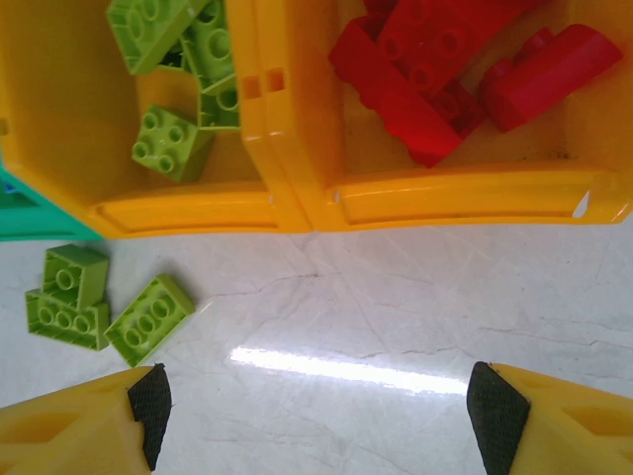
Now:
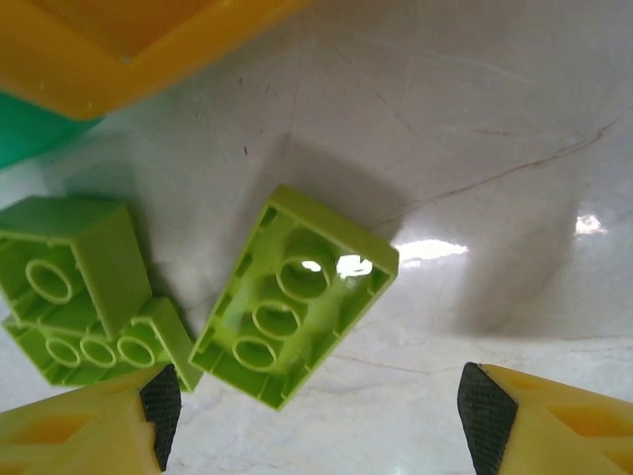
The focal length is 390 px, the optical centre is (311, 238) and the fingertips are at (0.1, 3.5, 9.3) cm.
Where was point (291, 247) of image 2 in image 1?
[159, 297]
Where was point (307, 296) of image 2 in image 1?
[160, 316]
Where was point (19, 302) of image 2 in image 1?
[46, 284]
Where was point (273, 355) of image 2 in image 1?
[139, 341]
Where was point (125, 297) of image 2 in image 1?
[91, 296]
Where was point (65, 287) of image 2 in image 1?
[70, 283]
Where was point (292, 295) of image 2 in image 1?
[154, 315]
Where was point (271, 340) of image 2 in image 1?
[141, 333]
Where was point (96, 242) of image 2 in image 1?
[92, 271]
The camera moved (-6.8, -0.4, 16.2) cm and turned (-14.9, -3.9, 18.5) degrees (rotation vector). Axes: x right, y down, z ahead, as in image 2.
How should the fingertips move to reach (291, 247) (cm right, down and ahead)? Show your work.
Same point in image 1: (159, 297)
Lens distortion: small
Without the rotation = (159, 297) rotated by (14.9, 3.9, -18.5) degrees = (201, 236)
Shift in x = 201 - 291 = -90 px
Pixels from centre = 201 - 311 = -110 px
Depth = (focal length * move right - pixels from centre * move ahead) / shift = (390 * (-6.8) - (-110) * 16.2) / (-90) = (-2652 - (-1782)) / (-90) = -870 / (-90) = 9.7 cm
Right of the camera = (x - centre x) * depth / focal length = (291 - 311) * 9.7 / 390 = -0.5 cm
Down from the camera = (y - centre y) * depth / focal length = (247 - 238) * 9.7 / 390 = 0.2 cm
From the fingertips = (right, down, depth) - fingertips = (-0.5, 0.2, 9.7) - (0.1, 3.5, 9.3) = (-0.6, -3.3, 0.4) cm
If I closed now, would that point be between the fingertips? no
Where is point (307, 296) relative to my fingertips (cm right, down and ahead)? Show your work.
Same point in image 1: (160, 316)
Lens distortion: small
Without the rotation = (160, 316) rotated by (14.9, 3.9, -18.5) degrees = (208, 252)
Shift in x = 208 - 307 = -99 px
Pixels from centre = 208 - 311 = -103 px
Depth = (focal length * move right - pixels from centre * move ahead) / shift = (390 * (-6.8) - (-103) * 16.2) / (-99) = (-2652 - (-1668.6)) / (-99) = -983.4 / (-99) = 9.9 cm
Right of the camera = (x - centre x) * depth / focal length = (307 - 311) * 9.9 / 390 = -0.1 cm
Down from the camera = (y - centre y) * depth / focal length = (296 - 238) * 9.9 / 390 = 1.5 cm
From the fingertips = (right, down, depth) - fingertips = (-0.1, 1.5, 9.9) - (0.1, 3.5, 9.3) = (-0.2, -2.0, 0.6) cm
If I closed now, would that point be between the fingertips? maybe
